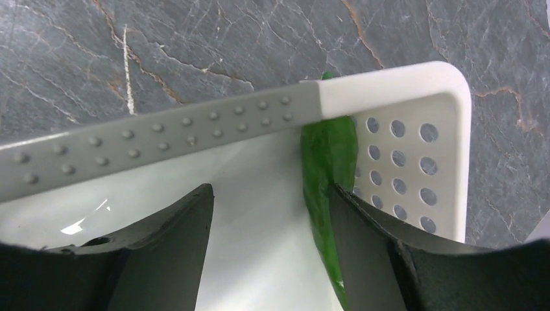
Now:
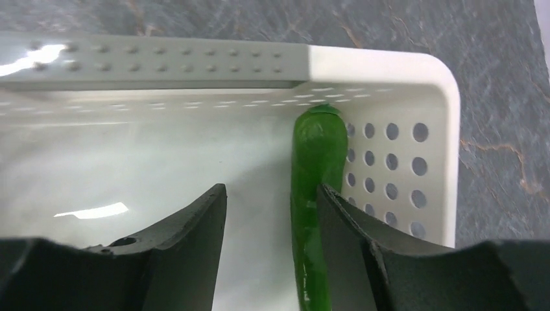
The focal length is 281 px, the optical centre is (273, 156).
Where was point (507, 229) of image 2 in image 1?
[505, 169]
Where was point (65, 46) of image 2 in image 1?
moved
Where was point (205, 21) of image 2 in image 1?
[184, 10]
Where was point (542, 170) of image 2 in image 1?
[538, 106]
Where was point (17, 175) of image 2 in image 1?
[25, 213]
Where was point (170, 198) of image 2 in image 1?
hidden
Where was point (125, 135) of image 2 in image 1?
hidden
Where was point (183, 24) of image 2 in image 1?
[162, 18]
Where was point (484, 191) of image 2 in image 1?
[483, 137]
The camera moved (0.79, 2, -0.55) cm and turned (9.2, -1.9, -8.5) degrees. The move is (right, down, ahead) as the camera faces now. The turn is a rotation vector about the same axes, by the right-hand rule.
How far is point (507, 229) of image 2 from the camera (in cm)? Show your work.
Match in image 1: (505, 169)
Lens distortion: small
Corrected for the turn = (505, 169) rotated by (-9.2, 1.9, 8.5) degrees = (521, 253)
Shift in y = 253 - 229 = 24 px
Pixels from centre = 253 - 156 = 97 px
Depth = (focal length · move down - pixels from centre · move ahead) / shift = (281 · 2 - 97 · (-0.55)) / 24 = (562 - (-53.35)) / 24 = 615.35 / 24 = 25.6 cm
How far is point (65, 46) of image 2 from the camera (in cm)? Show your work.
Match in image 1: it moved, so can't triangulate
Depth ≈ 6.4 cm
